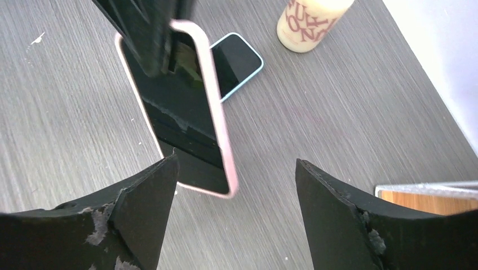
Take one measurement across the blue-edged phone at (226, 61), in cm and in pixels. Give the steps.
Physical size ≈ 7.7 cm
Edge pixels: (212, 45), (244, 83)
Apparent size = sqrt((244 - 212)^2 + (83 - 45)^2) = 50 px
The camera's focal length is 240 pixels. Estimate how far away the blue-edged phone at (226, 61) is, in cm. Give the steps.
Depth = focal length * physical size / apparent size = 240 * 7.7 / 50 = 37.0 cm
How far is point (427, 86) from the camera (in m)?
0.46
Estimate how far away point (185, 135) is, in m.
0.20
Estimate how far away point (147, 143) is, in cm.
32.6
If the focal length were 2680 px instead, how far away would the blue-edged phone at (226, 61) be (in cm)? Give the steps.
Depth = focal length * physical size / apparent size = 2680 * 7.7 / 50 = 412.7 cm
